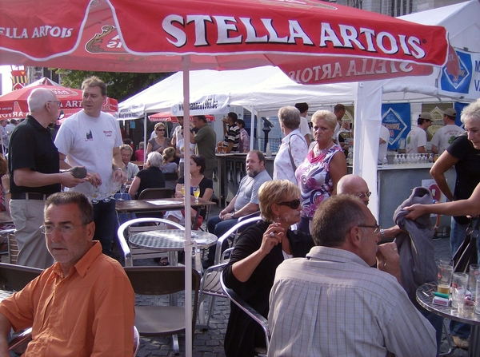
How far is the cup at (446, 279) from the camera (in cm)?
231.4
